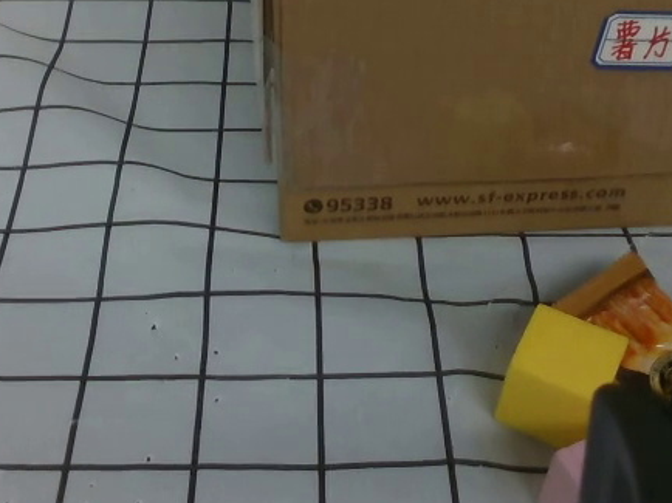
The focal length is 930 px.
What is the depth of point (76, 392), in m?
0.39
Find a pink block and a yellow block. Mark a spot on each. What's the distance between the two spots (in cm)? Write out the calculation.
Pink block: at (562, 488), depth ~ 32.5 cm
Yellow block: at (565, 358), depth ~ 35.0 cm
Gap in the image plane ~ 4.2 cm
Depth gap = 35.0 - 32.5 = 2.5 cm
Total distance = sqrt(gap in the image plane**2 + depth gap**2) = sqrt(4.2**2 + 2.5**2) = 4.9 cm
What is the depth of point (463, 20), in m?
0.34
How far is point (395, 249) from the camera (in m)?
0.44
